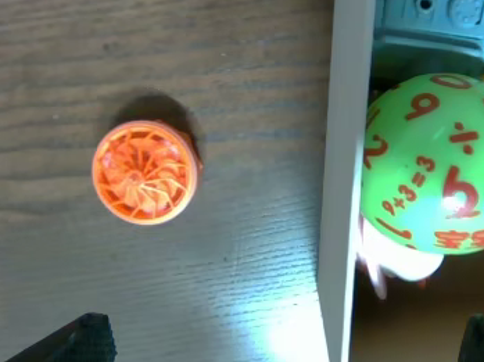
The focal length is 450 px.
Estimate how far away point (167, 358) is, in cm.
26.6
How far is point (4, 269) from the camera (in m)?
0.257
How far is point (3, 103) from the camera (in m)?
0.239
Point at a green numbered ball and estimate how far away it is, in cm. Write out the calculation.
Pixel: (451, 162)
Edge pixels: (442, 253), (459, 75)
Apparent span = √((459 − 442)² + (253 − 75)²) = 179 px
Physical span ≈ 6.2 cm
Depth = focal length × physical span ÷ apparent span = 450 × 6.2 ÷ 179 = 15.6 cm
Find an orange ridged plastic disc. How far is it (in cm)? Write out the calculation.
Pixel: (146, 164)
Edge pixels: (97, 148), (191, 195)
Apparent span = √((191 − 97)² + (195 − 148)²) = 105 px
Physical span ≈ 5.1 cm
Depth = focal length × physical span ÷ apparent span = 450 × 5.1 ÷ 105 = 21.9 cm
